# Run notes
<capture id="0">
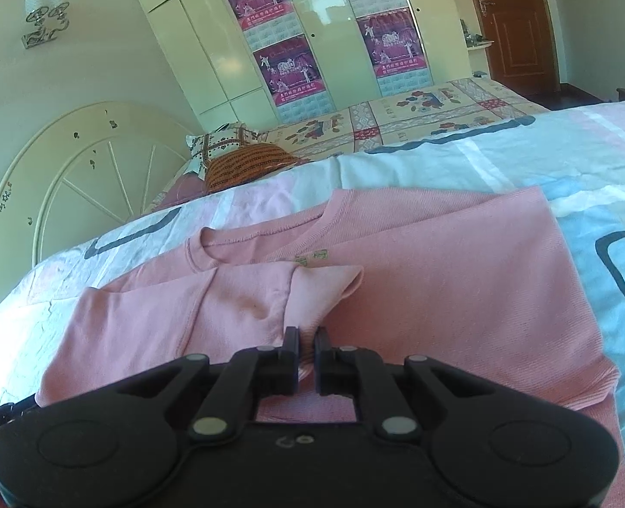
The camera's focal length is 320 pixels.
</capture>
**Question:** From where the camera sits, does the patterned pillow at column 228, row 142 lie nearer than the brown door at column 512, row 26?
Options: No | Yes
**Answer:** Yes

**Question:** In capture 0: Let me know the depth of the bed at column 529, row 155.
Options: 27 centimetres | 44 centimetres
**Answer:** 27 centimetres

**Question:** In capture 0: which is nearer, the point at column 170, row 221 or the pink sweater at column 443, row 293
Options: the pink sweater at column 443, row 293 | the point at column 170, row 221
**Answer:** the pink sweater at column 443, row 293

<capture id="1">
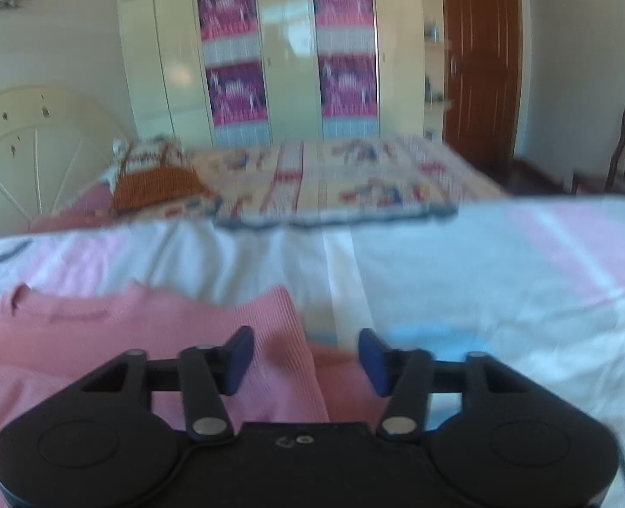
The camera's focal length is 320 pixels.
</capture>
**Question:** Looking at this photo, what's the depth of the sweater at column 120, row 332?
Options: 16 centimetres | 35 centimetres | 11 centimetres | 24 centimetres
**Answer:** 16 centimetres

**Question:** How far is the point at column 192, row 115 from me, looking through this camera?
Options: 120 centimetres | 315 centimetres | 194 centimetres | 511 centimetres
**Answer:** 194 centimetres

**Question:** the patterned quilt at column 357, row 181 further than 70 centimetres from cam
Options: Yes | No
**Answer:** Yes

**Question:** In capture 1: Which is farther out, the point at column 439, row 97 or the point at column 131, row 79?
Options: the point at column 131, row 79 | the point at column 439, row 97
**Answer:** the point at column 439, row 97

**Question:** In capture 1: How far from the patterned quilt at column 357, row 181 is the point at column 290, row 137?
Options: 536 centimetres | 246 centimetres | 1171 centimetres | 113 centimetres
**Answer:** 113 centimetres

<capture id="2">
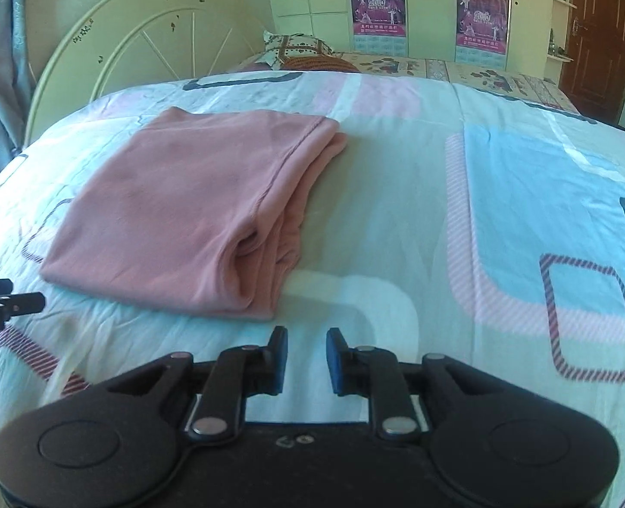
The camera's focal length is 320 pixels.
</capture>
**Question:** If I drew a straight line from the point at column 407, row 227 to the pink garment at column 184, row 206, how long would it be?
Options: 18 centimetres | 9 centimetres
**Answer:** 18 centimetres

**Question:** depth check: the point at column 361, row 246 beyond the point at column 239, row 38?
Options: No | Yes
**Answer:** No

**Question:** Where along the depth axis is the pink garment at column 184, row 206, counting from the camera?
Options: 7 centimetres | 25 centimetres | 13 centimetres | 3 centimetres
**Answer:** 25 centimetres

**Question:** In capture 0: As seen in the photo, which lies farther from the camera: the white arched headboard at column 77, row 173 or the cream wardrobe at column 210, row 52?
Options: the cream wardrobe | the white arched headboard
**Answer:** the cream wardrobe

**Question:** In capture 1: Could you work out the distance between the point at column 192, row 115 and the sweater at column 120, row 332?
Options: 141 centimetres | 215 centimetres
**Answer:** 215 centimetres

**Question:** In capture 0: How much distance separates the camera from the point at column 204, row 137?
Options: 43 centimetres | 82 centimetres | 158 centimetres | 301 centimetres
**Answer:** 158 centimetres

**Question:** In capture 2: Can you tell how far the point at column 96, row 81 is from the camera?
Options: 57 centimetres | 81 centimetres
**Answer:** 81 centimetres

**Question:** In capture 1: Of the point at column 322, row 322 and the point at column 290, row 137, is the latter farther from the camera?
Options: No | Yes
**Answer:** Yes

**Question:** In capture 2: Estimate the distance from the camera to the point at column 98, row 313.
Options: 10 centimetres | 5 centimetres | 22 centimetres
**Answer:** 22 centimetres

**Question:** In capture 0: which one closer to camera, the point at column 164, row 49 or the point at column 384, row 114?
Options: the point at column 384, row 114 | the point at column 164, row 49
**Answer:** the point at column 384, row 114

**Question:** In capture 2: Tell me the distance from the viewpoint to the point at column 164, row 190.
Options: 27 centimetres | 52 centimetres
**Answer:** 27 centimetres

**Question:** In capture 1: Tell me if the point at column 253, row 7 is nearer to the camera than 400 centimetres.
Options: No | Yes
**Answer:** Yes

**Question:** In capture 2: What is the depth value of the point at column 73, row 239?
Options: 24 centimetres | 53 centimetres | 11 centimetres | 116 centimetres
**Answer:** 24 centimetres

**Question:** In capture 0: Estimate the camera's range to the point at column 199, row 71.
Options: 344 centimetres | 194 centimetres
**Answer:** 194 centimetres

